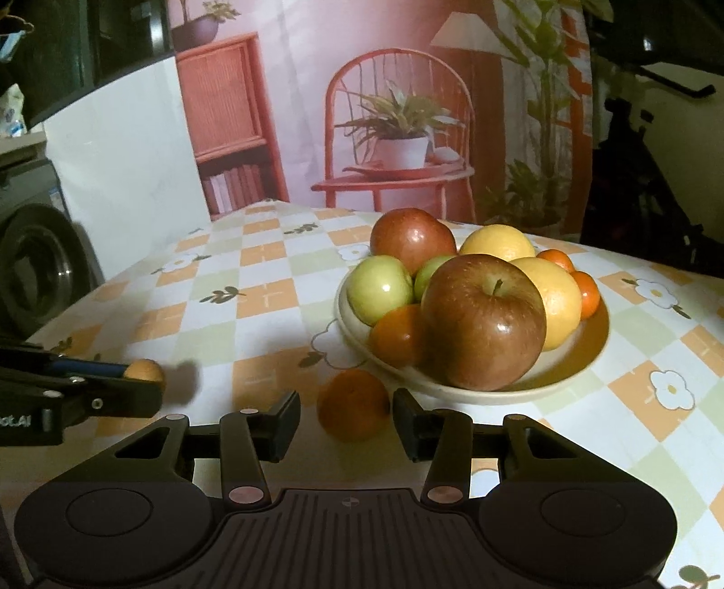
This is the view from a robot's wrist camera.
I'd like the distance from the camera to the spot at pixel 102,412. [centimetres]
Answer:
Roughly 11.7 centimetres.
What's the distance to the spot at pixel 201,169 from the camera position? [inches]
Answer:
Roughly 29.0 inches.
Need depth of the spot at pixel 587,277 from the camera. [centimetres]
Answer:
The spot at pixel 587,277 sits about 19.7 centimetres away.
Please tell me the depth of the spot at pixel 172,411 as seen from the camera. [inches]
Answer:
I'd estimate 7.7 inches.
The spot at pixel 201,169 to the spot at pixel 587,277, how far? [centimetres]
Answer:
That's roughly 83.6 centimetres.
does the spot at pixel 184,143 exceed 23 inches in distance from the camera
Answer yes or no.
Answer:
yes
